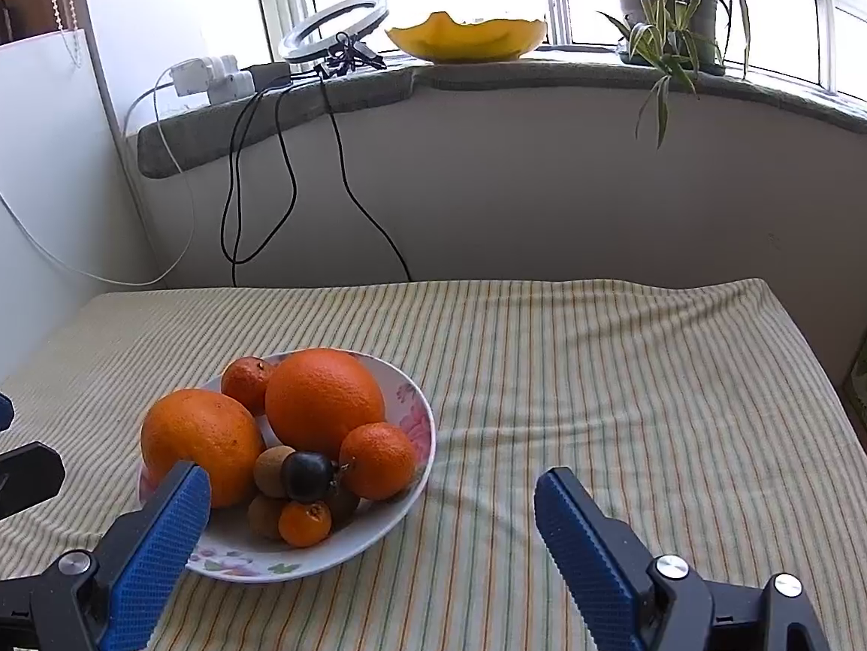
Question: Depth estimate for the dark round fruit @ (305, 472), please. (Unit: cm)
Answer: about 20.0 cm

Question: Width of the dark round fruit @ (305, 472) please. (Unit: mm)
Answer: about 24 mm

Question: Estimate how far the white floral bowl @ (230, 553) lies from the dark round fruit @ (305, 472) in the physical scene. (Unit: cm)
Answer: about 6.1 cm

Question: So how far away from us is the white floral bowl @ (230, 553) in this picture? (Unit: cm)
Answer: about 20.4 cm

